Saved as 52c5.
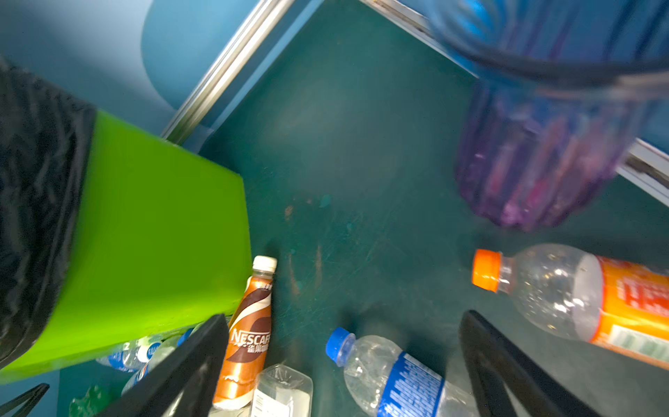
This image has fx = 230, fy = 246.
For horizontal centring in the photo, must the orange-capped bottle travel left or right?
left
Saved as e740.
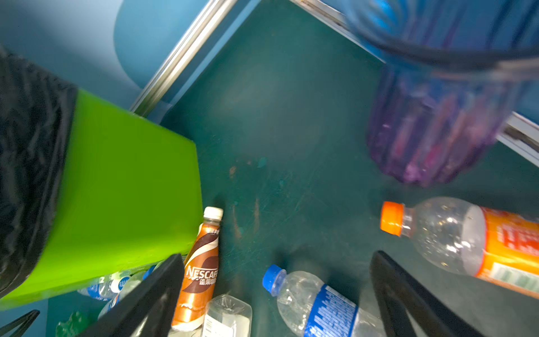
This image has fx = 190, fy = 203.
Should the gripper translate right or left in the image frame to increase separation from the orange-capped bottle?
left
